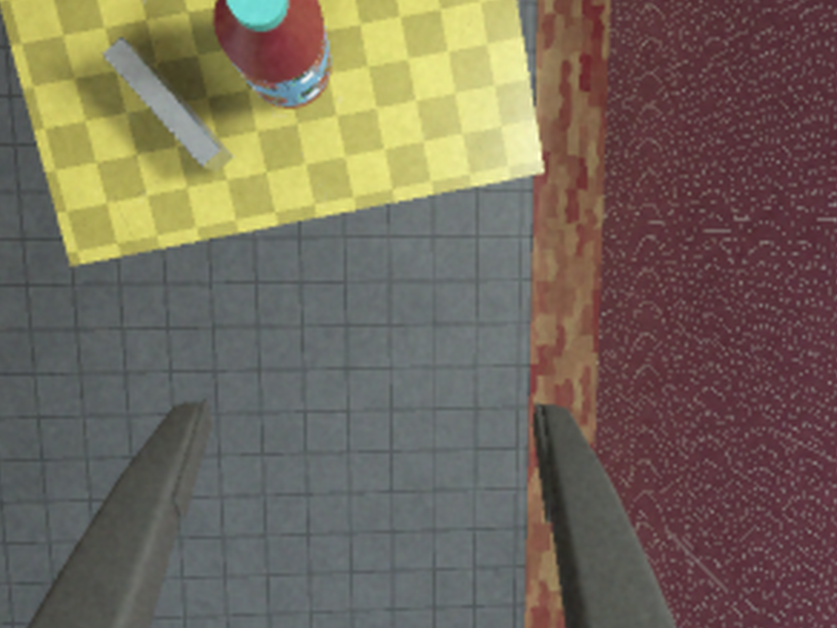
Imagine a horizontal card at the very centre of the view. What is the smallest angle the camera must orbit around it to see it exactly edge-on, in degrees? about 82 deg
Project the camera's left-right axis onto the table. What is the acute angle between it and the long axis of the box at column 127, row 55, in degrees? about 49 deg
